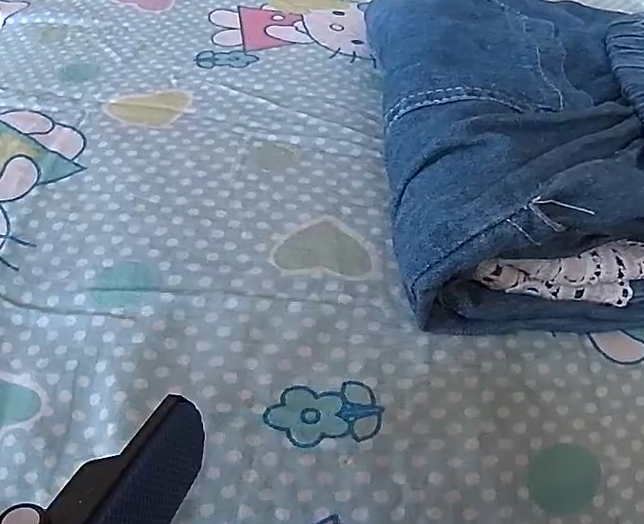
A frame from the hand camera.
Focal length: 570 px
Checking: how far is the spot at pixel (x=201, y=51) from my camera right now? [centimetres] Roughly 26.7 centimeters.
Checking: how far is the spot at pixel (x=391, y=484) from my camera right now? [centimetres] Roughly 13.7 centimeters.
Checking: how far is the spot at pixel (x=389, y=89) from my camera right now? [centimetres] Roughly 19.1 centimeters.
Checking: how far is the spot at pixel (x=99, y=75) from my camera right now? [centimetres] Roughly 24.5 centimeters.
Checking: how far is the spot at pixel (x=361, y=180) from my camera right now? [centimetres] Roughly 20.8 centimeters.
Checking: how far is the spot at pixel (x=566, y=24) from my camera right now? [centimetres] Roughly 23.5 centimeters.
